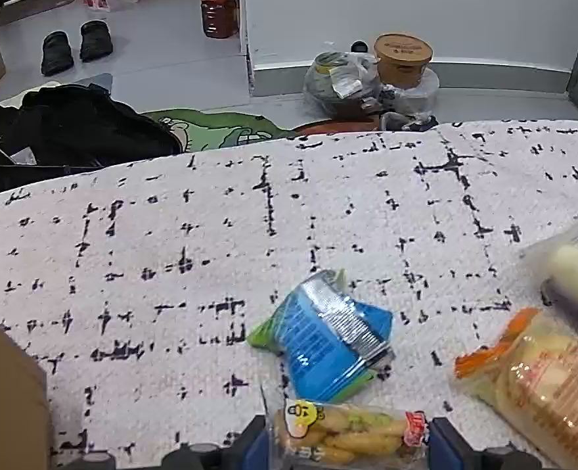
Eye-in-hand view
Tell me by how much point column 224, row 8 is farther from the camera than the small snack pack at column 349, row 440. approx. 1.301 metres
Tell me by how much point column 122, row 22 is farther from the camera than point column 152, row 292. approx. 1.523 metres
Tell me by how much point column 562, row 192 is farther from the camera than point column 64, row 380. approx. 0.056 metres
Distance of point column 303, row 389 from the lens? approx. 0.168 metres
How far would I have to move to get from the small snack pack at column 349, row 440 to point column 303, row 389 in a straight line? approx. 0.038 metres
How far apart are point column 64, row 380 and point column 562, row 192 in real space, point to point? approx. 0.271 metres
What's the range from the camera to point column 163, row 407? approx. 0.178 metres
